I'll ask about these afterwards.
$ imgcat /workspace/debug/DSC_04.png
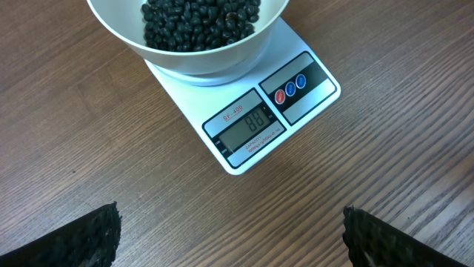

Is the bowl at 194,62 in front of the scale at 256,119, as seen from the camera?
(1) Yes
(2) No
(1)
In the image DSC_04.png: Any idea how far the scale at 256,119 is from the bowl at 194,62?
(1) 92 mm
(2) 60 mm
(1)
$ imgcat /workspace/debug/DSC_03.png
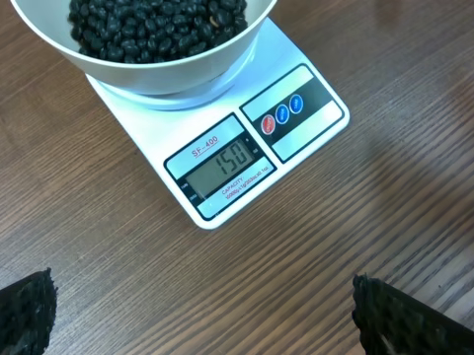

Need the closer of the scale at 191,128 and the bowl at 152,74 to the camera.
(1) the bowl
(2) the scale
(1)
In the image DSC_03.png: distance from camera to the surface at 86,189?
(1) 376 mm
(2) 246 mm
(2)
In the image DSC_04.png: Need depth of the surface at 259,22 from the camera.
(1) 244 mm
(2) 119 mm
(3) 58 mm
(1)
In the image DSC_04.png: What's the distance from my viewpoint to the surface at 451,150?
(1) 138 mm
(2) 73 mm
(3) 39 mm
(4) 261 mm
(4)
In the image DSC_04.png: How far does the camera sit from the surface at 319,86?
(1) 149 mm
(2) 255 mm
(2)
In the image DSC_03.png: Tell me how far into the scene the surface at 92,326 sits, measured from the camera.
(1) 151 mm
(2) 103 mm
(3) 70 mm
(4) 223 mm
(4)
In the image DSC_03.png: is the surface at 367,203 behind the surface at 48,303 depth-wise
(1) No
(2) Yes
(2)
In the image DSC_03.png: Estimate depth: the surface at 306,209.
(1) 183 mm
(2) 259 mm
(2)
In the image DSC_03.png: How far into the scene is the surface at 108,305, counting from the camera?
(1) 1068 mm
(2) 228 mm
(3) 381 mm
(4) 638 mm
(2)
